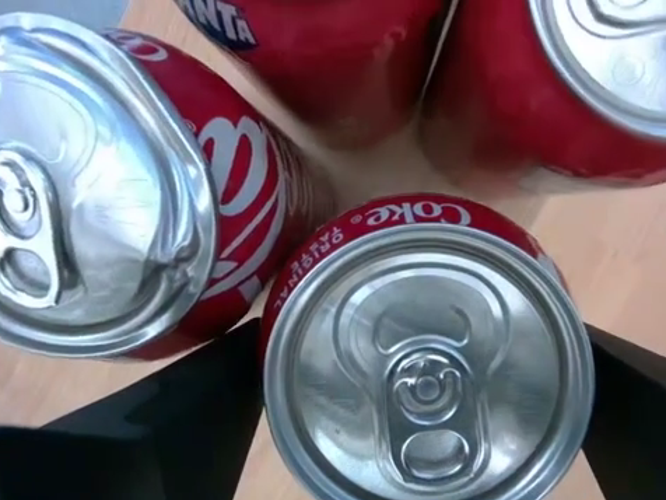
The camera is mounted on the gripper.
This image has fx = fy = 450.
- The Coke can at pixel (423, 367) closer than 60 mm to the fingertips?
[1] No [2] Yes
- 2
